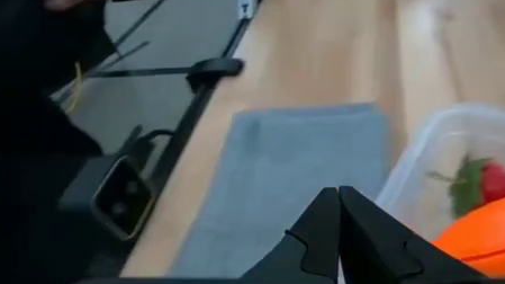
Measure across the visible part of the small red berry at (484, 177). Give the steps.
Physical size ≈ 3.5 cm
Opposite edges: (451, 195), (504, 167)
Size in the image = sqrt((504 - 451)^2 + (195 - 167)^2) = 60 px
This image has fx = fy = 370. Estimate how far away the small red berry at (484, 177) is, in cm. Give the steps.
Distance = focal length * physical size / size in the image = 370 * 3.5 / 60 = 21.6 cm
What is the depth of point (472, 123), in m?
0.27
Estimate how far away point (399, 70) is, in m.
0.33
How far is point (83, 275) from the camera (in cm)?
23.7
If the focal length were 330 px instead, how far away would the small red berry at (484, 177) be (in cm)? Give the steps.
Distance = focal length * physical size / size in the image = 330 * 3.5 / 60 = 19.2 cm
